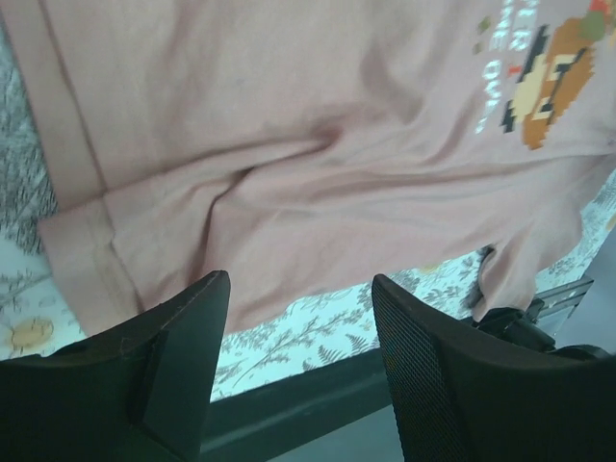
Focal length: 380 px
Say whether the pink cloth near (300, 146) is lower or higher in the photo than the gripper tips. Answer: higher
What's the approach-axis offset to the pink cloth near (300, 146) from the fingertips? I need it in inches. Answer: 4
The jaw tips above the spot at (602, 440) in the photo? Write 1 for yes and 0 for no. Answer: 1
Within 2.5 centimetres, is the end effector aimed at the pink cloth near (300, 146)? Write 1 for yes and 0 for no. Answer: 1
